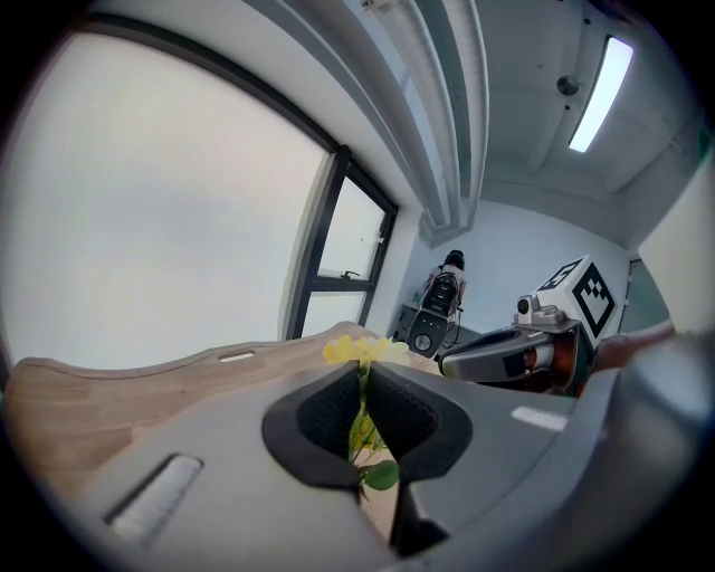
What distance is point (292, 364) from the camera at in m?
0.50 meters
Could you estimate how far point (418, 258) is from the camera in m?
2.07 meters
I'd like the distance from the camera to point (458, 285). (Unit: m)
1.50 meters
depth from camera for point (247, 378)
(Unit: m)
0.37 meters
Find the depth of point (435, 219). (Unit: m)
2.21 meters
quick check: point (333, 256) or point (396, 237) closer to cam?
point (333, 256)
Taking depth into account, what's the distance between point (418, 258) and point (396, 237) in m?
0.56 meters
